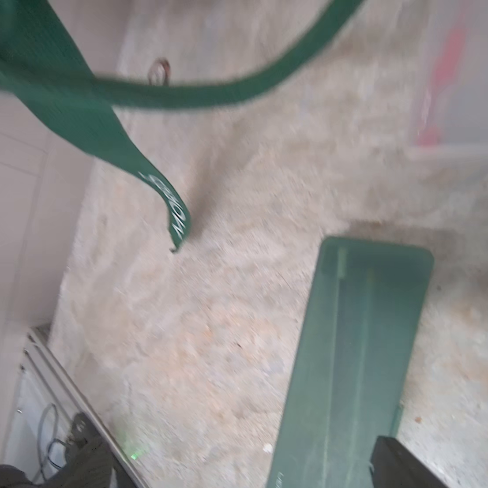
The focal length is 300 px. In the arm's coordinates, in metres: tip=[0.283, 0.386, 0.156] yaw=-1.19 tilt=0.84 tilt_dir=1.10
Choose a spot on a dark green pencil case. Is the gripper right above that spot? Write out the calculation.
Dark green pencil case: at (348, 376)
Where the gripper would land: (358, 379)
Error right in the image ≈ -0.006 m
Error up in the image ≈ 0.001 m
Image right, in the arm's axes = (cos(yaw), sin(yaw)) = (cos(-1.19), sin(-1.19)) = (0.372, -0.928)
Image up, in the arm's axes = (-sin(yaw), cos(yaw)) = (0.928, 0.372)
Move = error right × image right + error up × image up = -0.006 × (0.372, -0.928) + 0.001 × (0.928, 0.372) = (-0.001, 0.006) m
New position = tip + move = (0.283, 0.386) + (-0.001, 0.006) = (0.282, 0.392) m
Length of the move = √((-0.001)² + 0.006²) = 0.006 m
Lined up (within 0.02 m)? 0.006 < 0.02, so yes
